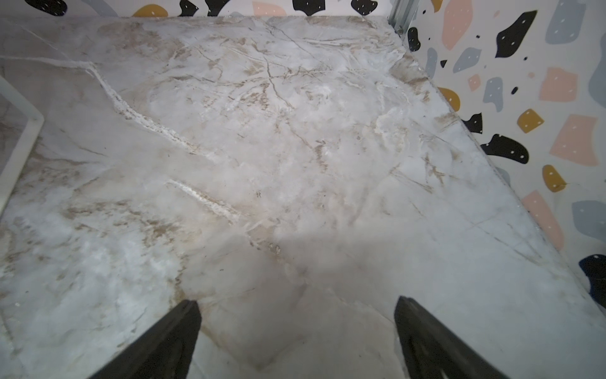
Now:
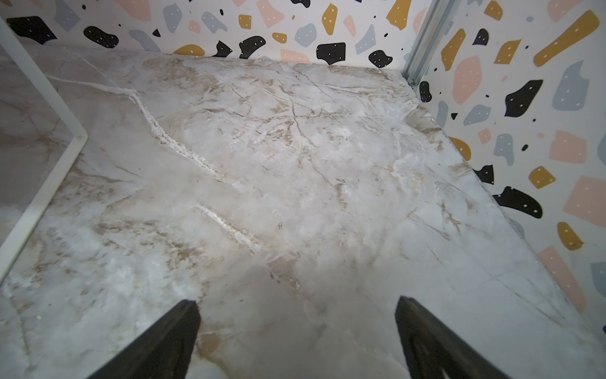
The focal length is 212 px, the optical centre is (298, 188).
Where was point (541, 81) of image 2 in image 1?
[534, 13]
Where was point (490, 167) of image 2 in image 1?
[479, 115]
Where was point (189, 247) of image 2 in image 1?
[165, 223]
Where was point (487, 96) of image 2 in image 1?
[477, 36]
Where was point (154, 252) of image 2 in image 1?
[129, 231]
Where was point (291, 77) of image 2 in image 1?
[265, 34]
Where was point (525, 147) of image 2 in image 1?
[514, 90]
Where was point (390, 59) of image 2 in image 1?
[375, 4]
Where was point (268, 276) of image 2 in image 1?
[248, 244]
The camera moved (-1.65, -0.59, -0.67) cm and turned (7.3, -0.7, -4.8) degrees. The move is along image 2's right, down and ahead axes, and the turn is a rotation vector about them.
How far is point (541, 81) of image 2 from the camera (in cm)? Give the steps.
Same point in image 1: (534, 13)
Lens distortion: small, but non-square pixels can throw off triangulation
Depth ~ 24.5 cm
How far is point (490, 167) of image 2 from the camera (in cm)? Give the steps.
Same point in image 1: (479, 115)
Lens distortion: small
Corrected for the turn = (479, 115) rotated by (-7.3, 0.7, 4.8) degrees = (482, 158)
Parallax in y = 158 - 167 = -9 px, too small to triangulate
Depth ~ 29.5 cm
